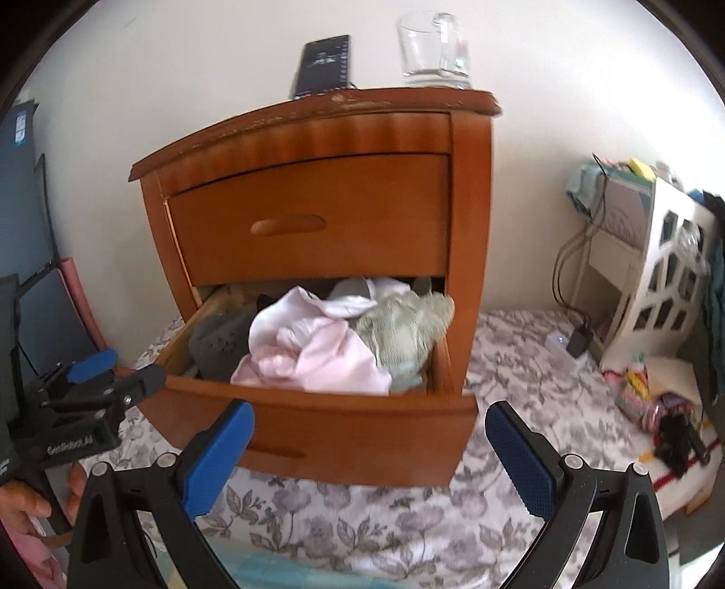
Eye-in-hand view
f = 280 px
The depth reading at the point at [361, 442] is 210 mm.
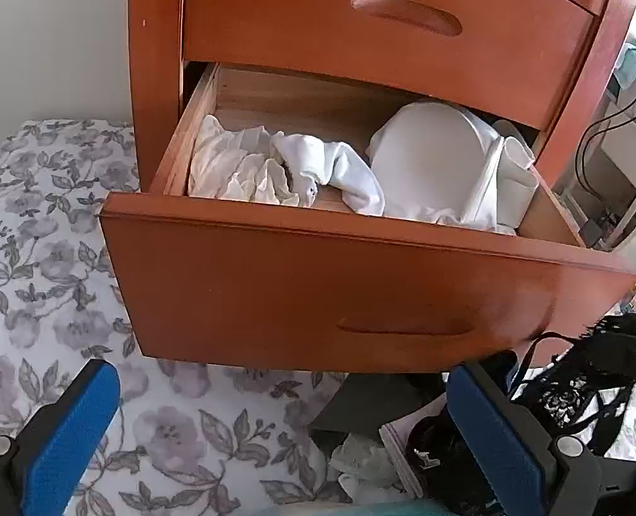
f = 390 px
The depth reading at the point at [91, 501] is 271 mm.
